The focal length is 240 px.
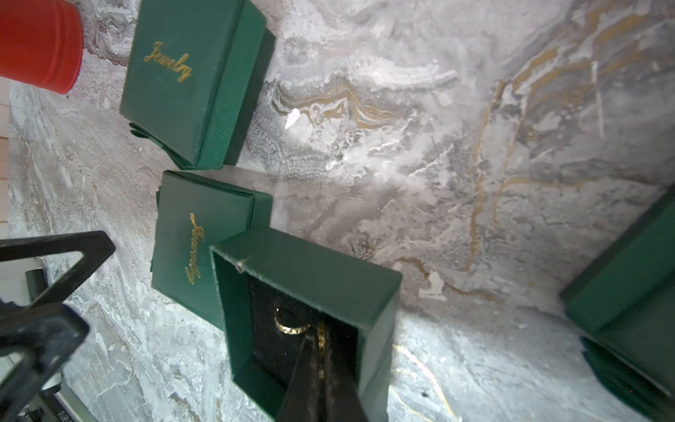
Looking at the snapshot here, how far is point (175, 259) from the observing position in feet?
0.54

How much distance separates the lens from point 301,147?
145 mm

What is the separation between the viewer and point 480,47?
0.11 meters

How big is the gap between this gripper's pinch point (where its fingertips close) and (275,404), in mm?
67

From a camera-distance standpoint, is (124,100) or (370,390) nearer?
(370,390)

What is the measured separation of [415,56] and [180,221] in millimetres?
169

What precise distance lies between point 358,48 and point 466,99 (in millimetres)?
61

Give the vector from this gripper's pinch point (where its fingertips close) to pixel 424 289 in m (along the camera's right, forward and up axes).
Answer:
(0.050, 0.024, 0.012)

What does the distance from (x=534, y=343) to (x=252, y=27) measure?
0.637ft

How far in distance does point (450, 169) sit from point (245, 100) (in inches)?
4.79

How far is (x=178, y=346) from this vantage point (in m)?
0.20

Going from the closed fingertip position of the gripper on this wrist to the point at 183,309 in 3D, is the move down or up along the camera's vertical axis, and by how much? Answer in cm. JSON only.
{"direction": "down", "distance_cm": 2.8}

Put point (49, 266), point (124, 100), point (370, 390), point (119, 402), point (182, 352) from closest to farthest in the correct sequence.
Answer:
1. point (370, 390)
2. point (124, 100)
3. point (182, 352)
4. point (119, 402)
5. point (49, 266)

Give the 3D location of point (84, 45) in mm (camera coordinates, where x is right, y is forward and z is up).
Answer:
(-250, 246, 159)

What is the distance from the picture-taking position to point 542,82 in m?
0.10

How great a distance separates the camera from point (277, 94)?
0.15m

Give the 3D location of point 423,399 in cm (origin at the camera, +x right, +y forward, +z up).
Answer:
(5.2, 12.1, -9.2)

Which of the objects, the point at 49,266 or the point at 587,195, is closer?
the point at 587,195

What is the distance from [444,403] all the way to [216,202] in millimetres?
160

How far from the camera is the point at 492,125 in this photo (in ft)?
0.34

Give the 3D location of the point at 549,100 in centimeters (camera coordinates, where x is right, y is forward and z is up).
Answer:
(9.3, 9.7, 4.1)

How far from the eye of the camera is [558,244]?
0.10 m

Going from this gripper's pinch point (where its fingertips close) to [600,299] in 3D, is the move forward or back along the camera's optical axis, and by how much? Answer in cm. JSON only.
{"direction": "back", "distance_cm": 1.8}

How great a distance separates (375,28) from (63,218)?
383 mm

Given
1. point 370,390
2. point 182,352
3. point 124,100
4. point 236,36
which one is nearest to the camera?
point 370,390

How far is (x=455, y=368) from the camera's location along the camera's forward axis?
0.12m

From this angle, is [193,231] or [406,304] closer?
[406,304]
